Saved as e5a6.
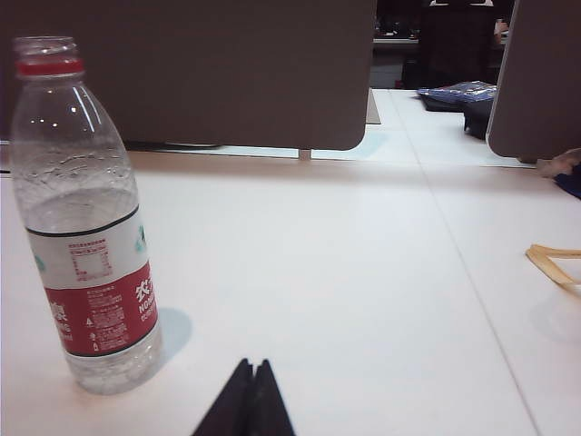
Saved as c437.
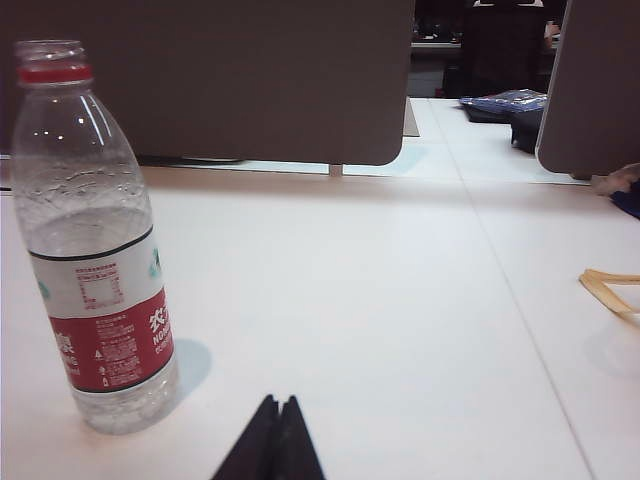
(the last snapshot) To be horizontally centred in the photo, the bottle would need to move right.
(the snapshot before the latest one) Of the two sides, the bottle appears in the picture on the left.
